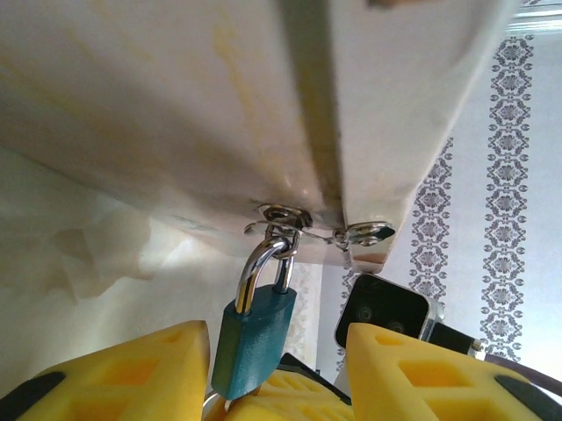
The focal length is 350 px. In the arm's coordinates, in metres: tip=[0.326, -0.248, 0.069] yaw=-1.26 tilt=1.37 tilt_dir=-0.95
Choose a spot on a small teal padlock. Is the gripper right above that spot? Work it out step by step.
Small teal padlock: pixel (254, 338)
Spot straight below the gripper: (268, 338)
Gap right in the image ≈ -0.007 m
Gap up in the image ≈ 0.002 m
Image right, in the arm's axes = (cos(yaw), sin(yaw)) = (cos(-1.26), sin(-1.26)) = (0.306, -0.952)
Image up, in the arm's axes = (-sin(yaw), cos(yaw)) = (0.952, 0.306)
Move = gap right · image right + gap up · image up = -0.007 · (0.306, -0.952) + 0.002 · (0.952, 0.306) = (0.000, 0.007) m
Target = tip + move = (0.326, -0.248) + (0.000, 0.007) = (0.326, -0.241) m
Length of the move = √(0.000² + 0.007²) = 0.007 m
Lined up (within 0.02 m)? 0.007 < 0.02, so yes
